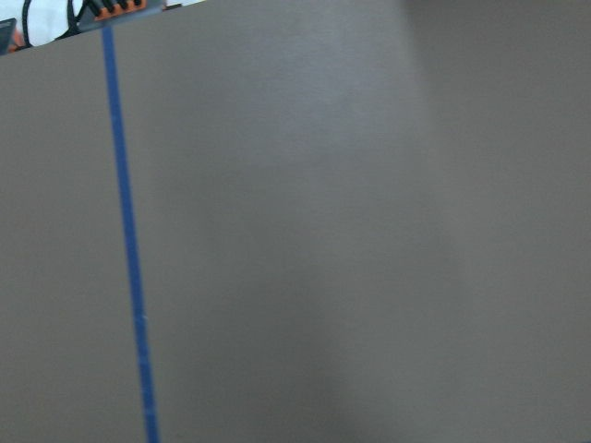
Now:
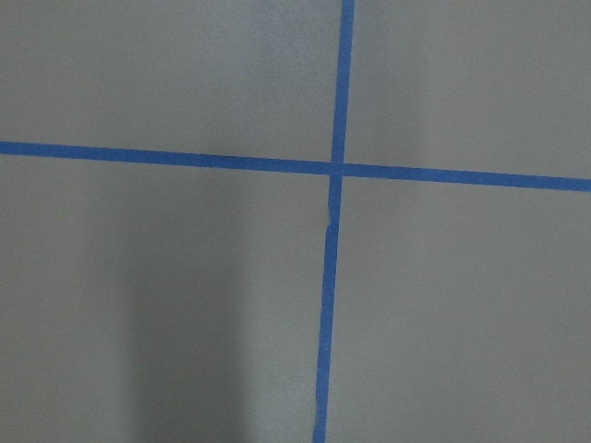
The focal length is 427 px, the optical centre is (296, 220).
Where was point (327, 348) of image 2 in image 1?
out of view
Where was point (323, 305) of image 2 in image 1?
out of view
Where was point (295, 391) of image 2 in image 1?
out of view
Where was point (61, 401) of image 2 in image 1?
out of view
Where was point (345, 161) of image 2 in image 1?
out of view
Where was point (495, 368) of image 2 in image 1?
out of view
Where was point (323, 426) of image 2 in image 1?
out of view
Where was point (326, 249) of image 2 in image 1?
out of view
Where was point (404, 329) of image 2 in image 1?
out of view
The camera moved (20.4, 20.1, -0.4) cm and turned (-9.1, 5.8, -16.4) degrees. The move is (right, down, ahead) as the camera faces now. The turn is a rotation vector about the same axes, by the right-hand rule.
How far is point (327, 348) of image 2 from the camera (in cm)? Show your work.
Match in image 1: out of view, so can't triangulate
Depth by eye ≈ 33.8 cm
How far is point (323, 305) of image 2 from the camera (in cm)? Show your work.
Match in image 1: out of view, so can't triangulate
Depth by eye ≈ 33.7 cm
